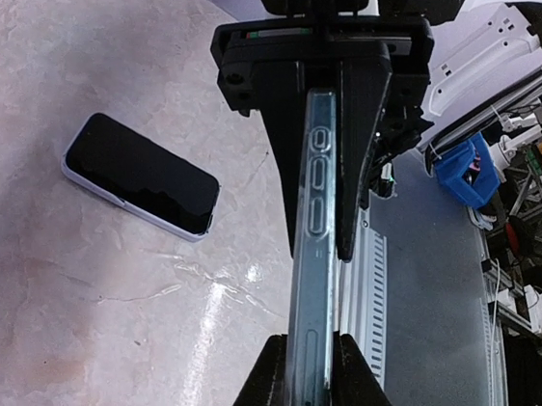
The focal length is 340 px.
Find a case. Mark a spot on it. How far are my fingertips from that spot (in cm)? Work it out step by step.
Where the fingertips would meet: pixel (309, 347), depth ~ 9.4 cm
Case: pixel (313, 265), depth ~ 8.6 cm
Forward = object depth - fingertip depth = 8.6 - 9.4 = -0.8 cm
Right of the fingertips ~ 0.1 cm
Down from the fingertips ~ -2.8 cm
Straight-line distance = sqrt(forward**2 + right**2 + down**2) = sqrt((-0.8)**2 + 0.1**2 + (-2.8)**2) = 2.9 cm
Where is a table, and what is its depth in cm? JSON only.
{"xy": [92, 43], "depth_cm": 31.6}
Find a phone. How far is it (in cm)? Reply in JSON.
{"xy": [140, 176], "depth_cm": 28.1}
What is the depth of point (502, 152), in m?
1.219
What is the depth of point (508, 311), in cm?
70.5
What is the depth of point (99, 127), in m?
0.271
